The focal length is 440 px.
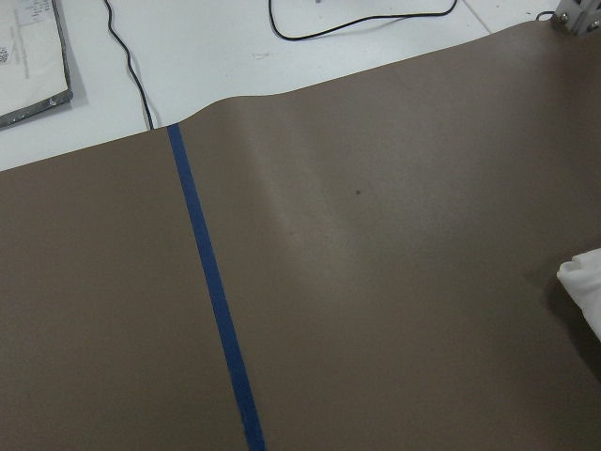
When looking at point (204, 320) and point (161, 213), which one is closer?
point (204, 320)

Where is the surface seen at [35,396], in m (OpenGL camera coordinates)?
(-0.163, -0.103, -0.267)

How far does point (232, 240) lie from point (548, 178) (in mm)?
241

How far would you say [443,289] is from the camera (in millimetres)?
290

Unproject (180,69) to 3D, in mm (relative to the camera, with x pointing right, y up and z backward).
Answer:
(-150, 198, -545)

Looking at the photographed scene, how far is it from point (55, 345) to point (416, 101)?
326 mm

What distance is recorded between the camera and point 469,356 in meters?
0.27

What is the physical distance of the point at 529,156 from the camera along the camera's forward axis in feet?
1.11

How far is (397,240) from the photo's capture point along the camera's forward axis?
30.9 centimetres

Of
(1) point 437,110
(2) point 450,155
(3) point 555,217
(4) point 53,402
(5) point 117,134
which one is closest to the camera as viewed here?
(4) point 53,402

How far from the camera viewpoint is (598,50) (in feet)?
1.28

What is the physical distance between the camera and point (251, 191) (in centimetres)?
33.2

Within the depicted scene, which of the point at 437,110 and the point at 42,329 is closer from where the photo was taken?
the point at 42,329

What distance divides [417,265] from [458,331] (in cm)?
5.0

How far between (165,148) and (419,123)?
20.7 centimetres

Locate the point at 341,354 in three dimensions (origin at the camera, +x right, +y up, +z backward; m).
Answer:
(0.025, -0.079, -0.272)

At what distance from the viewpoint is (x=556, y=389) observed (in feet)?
0.85

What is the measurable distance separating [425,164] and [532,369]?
0.525 feet

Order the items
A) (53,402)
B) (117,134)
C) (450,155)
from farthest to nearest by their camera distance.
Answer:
(117,134) → (450,155) → (53,402)

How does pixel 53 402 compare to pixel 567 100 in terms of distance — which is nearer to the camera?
pixel 53 402

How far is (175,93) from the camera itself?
1.721 feet

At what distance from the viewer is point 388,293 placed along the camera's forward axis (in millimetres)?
290

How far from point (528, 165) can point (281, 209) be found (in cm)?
19.2
